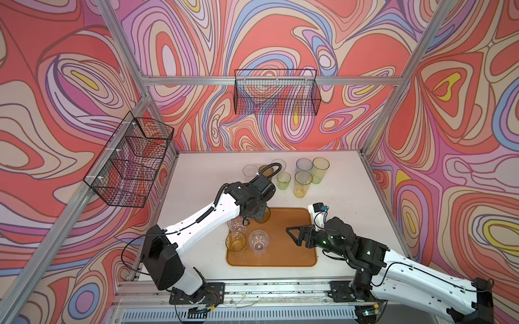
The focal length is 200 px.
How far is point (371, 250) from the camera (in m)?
0.537
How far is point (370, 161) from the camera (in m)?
1.230
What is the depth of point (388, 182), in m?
1.045
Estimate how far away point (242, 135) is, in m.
1.187
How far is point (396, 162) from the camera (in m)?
0.973
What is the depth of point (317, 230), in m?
0.655
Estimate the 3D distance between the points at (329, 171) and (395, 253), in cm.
52.2
